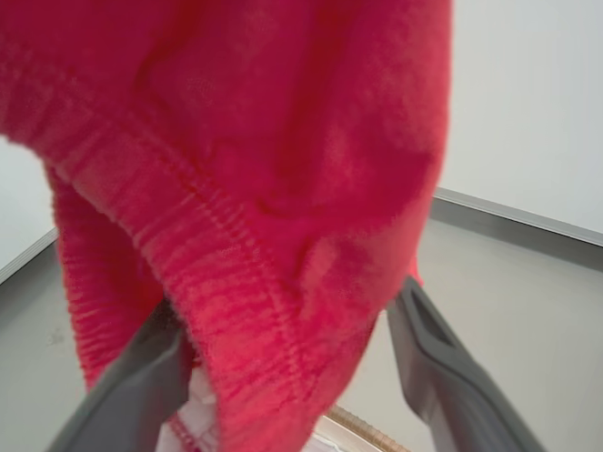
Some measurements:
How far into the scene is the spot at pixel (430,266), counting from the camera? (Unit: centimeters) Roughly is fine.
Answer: 65
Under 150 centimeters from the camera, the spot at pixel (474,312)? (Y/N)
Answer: Y
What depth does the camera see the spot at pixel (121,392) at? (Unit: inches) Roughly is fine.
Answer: 3
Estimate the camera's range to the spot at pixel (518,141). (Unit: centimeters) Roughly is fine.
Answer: 56
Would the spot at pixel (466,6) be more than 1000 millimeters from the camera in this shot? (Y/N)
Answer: N
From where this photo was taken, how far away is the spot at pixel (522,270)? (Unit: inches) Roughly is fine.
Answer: 25
